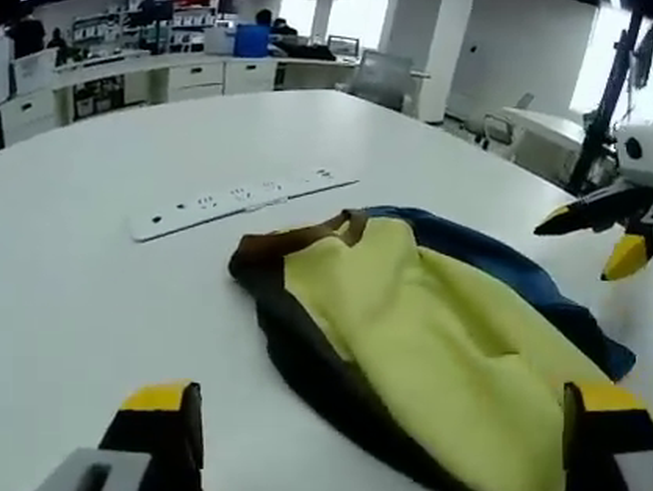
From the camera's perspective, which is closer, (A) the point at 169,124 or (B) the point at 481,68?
(A) the point at 169,124

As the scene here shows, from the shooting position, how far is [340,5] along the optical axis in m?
4.839

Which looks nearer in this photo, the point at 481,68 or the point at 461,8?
the point at 461,8

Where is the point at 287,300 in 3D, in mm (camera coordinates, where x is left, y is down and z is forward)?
(27, 37, 222)

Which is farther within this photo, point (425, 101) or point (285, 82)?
point (425, 101)

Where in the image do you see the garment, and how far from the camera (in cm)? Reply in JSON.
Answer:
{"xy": [426, 342], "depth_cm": 21.9}

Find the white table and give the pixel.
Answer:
(2, 303)

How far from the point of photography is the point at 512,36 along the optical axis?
3439mm

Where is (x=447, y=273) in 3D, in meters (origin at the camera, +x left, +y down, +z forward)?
(-0.099, 0.023, 0.260)

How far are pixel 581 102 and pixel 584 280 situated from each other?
14.883 feet

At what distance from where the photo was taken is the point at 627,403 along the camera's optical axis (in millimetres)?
57

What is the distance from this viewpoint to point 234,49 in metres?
2.091

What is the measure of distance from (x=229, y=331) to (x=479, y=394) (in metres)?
0.168

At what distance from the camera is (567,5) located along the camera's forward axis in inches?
104.80

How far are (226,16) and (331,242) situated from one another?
17.504 feet

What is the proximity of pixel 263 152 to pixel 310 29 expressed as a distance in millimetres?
6346

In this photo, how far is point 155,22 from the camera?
3888mm

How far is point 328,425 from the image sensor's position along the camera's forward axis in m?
0.172

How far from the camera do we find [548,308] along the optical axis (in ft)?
0.619
